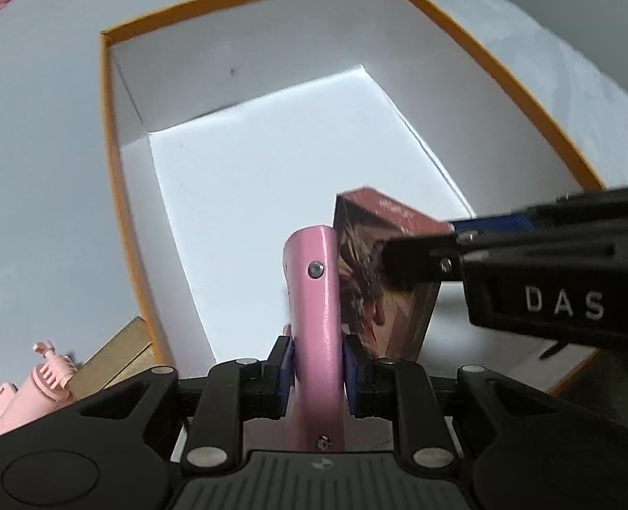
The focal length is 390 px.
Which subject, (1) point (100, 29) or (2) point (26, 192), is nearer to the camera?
(2) point (26, 192)

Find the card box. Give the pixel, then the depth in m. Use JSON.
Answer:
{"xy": [386, 291], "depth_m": 0.157}

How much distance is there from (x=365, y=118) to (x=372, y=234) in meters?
0.18

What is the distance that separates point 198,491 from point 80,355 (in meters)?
0.23

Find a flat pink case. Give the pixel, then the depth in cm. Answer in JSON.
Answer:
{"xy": [314, 301], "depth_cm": 13.5}

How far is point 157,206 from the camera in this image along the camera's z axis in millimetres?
255

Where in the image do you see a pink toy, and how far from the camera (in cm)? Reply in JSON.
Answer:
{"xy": [43, 388], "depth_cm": 17.4}

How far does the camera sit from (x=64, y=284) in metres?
0.24

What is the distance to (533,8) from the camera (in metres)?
0.94

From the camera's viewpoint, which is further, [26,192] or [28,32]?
[28,32]

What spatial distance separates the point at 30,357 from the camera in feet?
0.72

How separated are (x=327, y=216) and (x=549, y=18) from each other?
49.66 inches

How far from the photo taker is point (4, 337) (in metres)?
0.22

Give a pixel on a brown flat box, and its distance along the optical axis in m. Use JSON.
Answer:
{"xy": [118, 362], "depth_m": 0.166}

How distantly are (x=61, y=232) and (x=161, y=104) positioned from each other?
0.13m

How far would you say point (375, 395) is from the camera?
95 millimetres

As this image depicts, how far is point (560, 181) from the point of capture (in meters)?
0.18

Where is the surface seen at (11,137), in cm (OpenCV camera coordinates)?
(-33.6, -12.9, 31.4)

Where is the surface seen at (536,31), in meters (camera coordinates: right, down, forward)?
(0.331, -0.334, 0.433)

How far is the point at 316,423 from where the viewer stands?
0.408 feet

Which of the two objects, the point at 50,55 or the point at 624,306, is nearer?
the point at 624,306
